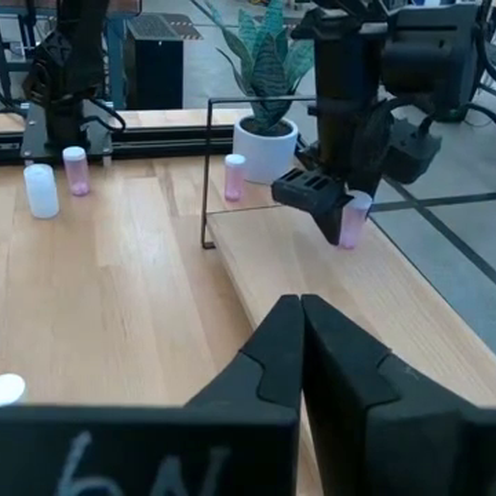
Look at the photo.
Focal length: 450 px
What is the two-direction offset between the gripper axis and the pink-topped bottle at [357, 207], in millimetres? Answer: right: 101 mm and down: 76 mm
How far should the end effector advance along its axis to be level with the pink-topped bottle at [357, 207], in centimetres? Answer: 36 cm
